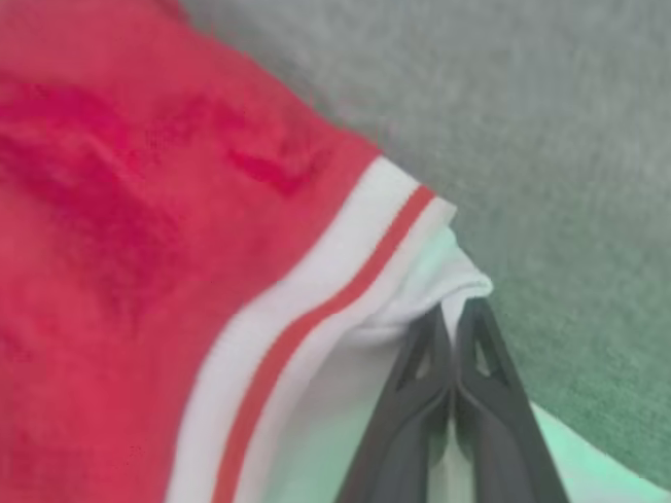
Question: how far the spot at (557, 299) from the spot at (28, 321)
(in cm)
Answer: 11.8

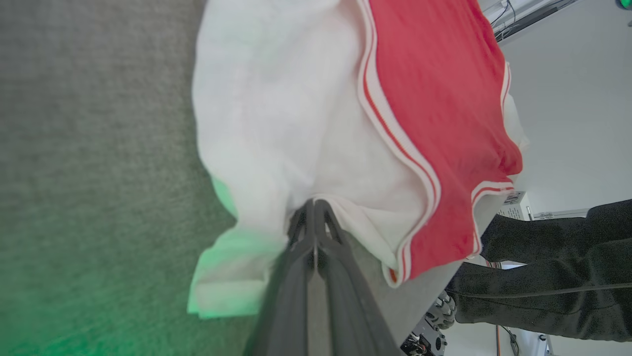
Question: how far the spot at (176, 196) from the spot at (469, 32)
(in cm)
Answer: 29.2

